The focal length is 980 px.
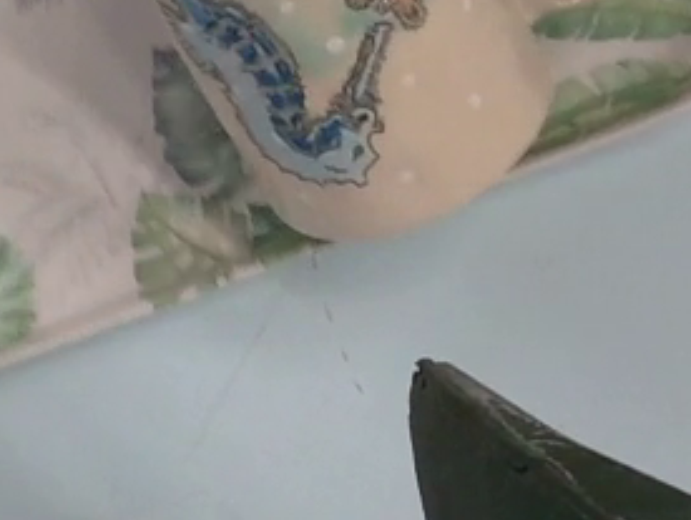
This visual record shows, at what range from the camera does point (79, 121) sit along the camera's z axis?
14.57 inches

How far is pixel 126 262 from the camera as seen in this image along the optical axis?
361 mm

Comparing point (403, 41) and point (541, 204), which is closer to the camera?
point (403, 41)

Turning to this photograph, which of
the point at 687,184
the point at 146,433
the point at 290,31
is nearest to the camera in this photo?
the point at 290,31

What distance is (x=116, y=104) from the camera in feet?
1.204

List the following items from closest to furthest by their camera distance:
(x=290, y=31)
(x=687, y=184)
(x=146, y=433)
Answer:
(x=290, y=31) < (x=687, y=184) < (x=146, y=433)

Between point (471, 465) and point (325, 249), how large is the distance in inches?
9.00

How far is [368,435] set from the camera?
0.342 meters

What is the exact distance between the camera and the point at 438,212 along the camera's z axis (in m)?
0.287

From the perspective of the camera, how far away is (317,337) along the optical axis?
1.143ft

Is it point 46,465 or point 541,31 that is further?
point 46,465

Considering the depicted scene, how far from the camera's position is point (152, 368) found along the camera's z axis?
361 millimetres

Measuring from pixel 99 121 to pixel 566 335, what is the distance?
0.185 meters

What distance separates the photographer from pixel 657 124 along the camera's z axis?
33.0 centimetres

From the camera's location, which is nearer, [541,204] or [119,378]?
[541,204]

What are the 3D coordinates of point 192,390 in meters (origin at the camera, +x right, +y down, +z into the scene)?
(-0.056, 0.048, 0.357)

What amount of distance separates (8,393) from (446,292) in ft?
0.568

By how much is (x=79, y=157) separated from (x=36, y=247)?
0.039 metres

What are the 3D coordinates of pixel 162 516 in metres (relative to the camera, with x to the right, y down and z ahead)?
(-0.067, 0.094, 0.355)

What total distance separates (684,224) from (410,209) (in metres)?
0.096

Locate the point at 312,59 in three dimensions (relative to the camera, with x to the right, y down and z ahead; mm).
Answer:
(-9, -51, 254)

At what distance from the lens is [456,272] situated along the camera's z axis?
34.0cm

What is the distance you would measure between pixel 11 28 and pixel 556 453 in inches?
13.06
